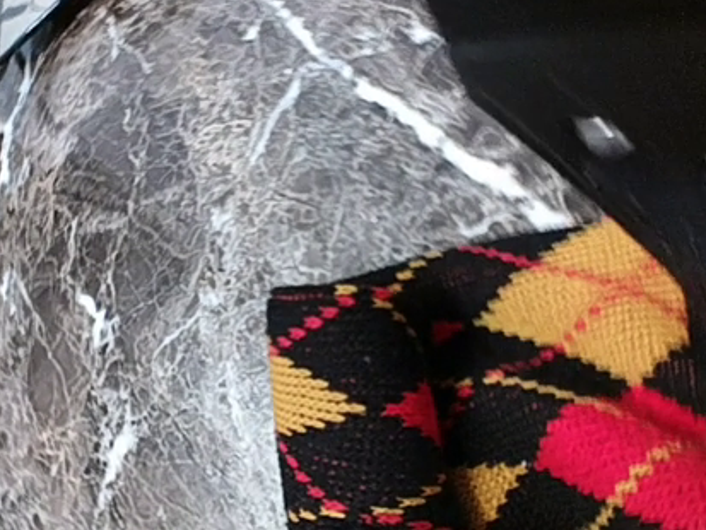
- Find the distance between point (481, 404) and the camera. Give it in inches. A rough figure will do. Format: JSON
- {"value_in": 4}
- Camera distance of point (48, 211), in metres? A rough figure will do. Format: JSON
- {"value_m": 0.22}
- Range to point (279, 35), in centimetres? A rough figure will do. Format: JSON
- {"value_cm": 20}
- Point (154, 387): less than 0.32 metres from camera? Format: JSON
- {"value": true}
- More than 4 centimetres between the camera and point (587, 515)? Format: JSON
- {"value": true}
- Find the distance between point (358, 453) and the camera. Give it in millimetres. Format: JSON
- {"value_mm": 95}
